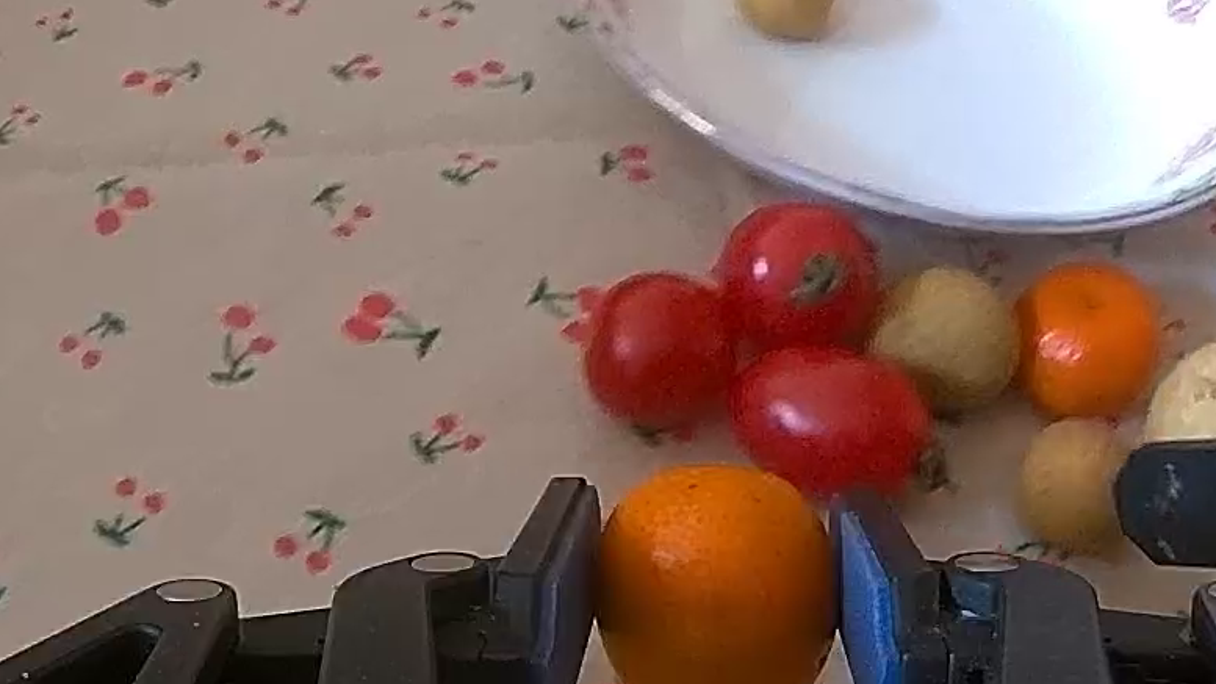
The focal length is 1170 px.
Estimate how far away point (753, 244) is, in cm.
21.6
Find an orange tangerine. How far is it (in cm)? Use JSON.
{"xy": [712, 597], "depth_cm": 13.2}
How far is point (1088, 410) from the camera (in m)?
0.225
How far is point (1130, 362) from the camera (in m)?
0.223
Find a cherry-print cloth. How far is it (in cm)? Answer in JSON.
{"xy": [179, 121], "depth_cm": 24.9}
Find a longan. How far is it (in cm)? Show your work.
Location: (946, 338)
Edges: (899, 286), (1006, 388)
Apparent size = sqrt((1006 - 899)**2 + (388 - 286)**2) = 148 px
Real size ~ 2.9 cm
Distance from the camera = focal length * real size / apparent size = 1170 * 2.9 / 148 = 22.9 cm
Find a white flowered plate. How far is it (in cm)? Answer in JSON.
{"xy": [1039, 121], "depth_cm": 28.8}
